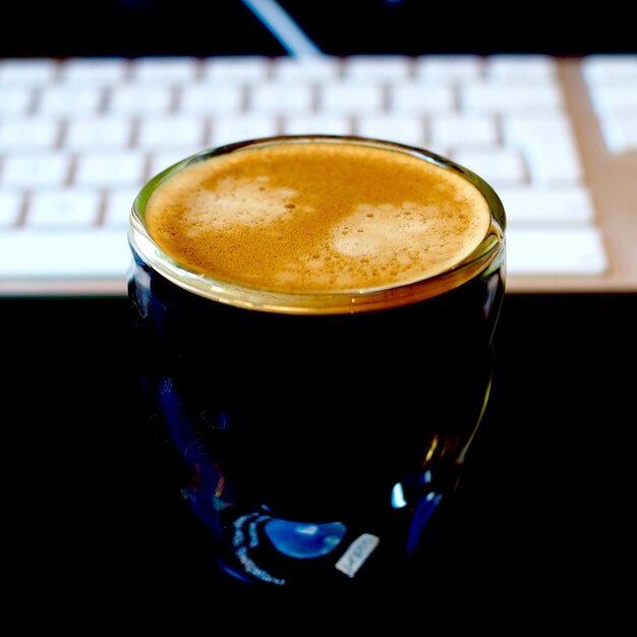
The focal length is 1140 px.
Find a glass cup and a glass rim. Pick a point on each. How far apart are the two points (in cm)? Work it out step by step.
Glass cup: at (315, 361), depth ≈ 19.9 cm
Glass rim: at (317, 299), depth ≈ 18.6 cm
Offset across the image ≈ 1.1 cm
Depth offset = 19.9 - 18.6 = 1.3 cm
Total distance = √(offset across the image² + depth offset²) = √(1.1² + 1.3²) = 1.7 cm
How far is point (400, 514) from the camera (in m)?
0.237
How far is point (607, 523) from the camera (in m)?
0.222
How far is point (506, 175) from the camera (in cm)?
28.3
